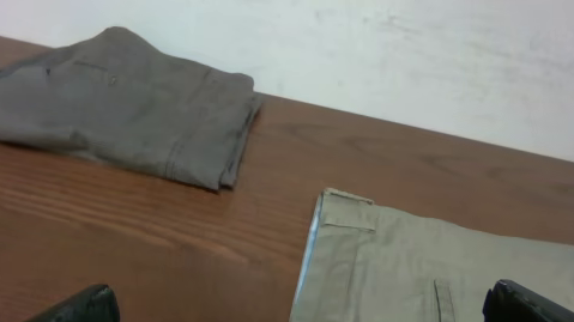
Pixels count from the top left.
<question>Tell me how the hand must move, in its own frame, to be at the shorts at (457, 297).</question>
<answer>Right 12.8 cm / down 16.5 cm / forward 16.8 cm</answer>
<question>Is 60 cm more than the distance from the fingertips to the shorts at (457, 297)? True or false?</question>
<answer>True</answer>
